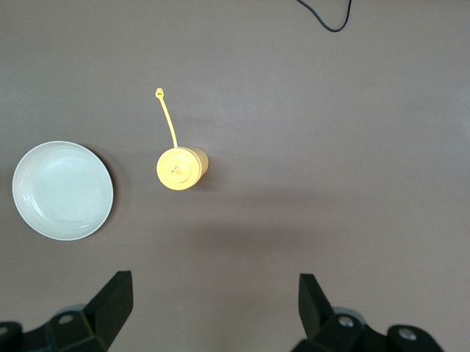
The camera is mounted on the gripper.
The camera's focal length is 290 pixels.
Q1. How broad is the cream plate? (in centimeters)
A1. About 19.5 cm

